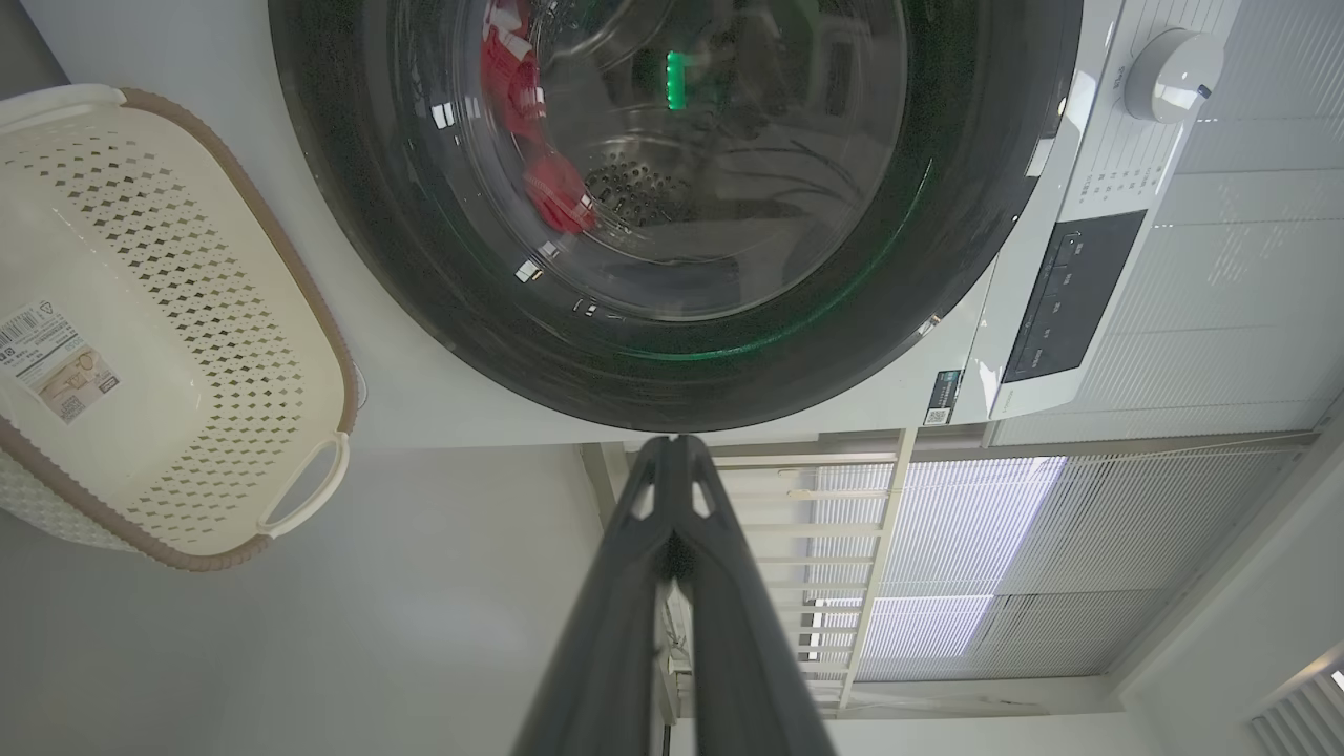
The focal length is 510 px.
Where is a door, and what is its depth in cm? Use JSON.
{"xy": [420, 306], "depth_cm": 41.0}
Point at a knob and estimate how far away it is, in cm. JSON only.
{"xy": [1171, 74], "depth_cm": 31.8}
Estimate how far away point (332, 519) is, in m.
0.654
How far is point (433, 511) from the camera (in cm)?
90.2
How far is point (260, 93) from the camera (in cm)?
37.3
